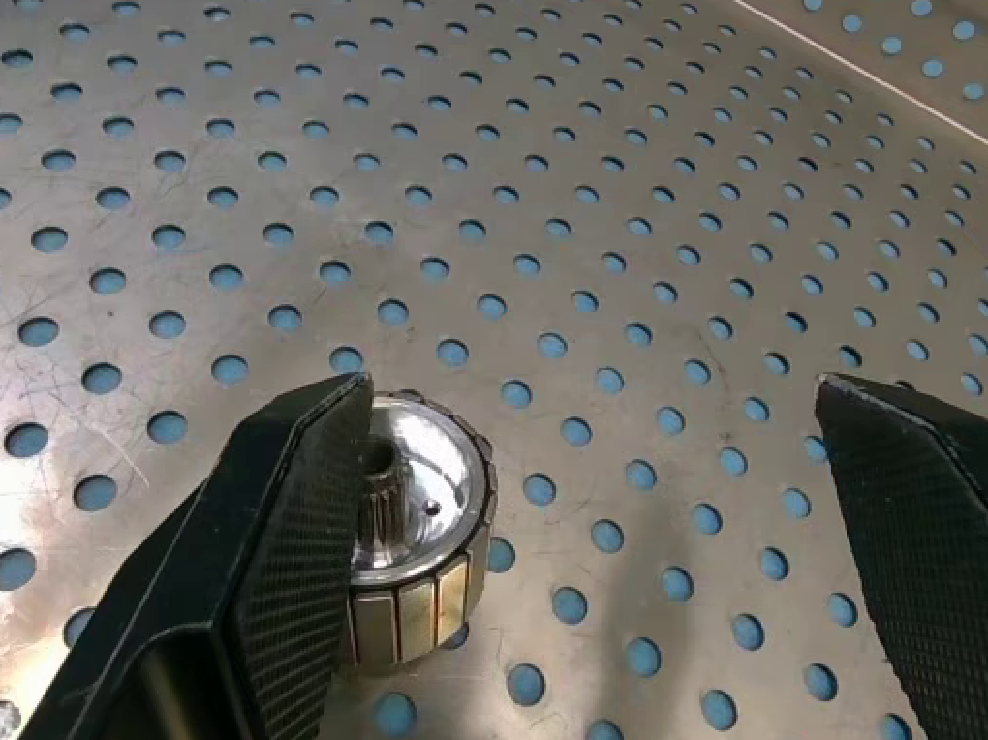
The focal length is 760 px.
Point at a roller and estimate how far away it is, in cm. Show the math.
Location: (413, 529)
Edges: (405, 664), (439, 406)
Size in pixels = sqrt((439 - 405)^2 + (664 - 406)^2) = 260 px
Physical size ≈ 4.0 cm
Depth = focal length * physical size / size in pixels = 760 * 4.0 / 260 = 11.7 cm
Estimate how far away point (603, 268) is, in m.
0.181
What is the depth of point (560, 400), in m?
0.158
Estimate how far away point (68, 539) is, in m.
0.121
